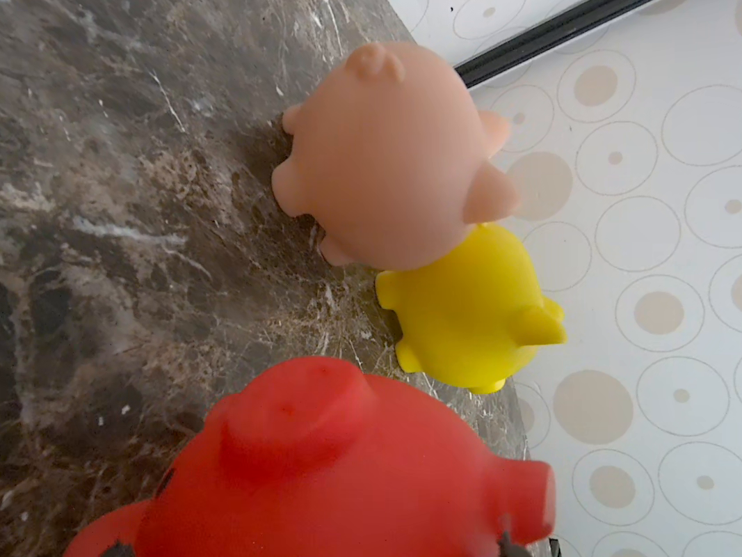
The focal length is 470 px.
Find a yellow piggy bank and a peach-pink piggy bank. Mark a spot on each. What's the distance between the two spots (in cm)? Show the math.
Yellow piggy bank: at (473, 312), depth ~ 30.4 cm
Peach-pink piggy bank: at (385, 170), depth ~ 22.4 cm
Offset across the image ~ 9.6 cm
Depth offset = 30.4 - 22.4 = 8.0 cm
Straight-line distance = sqrt(offset across the image**2 + depth offset**2) = sqrt(9.6**2 + 8.0**2) = 12.5 cm
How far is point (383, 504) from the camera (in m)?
0.092
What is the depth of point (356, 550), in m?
0.086
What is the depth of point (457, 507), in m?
0.097
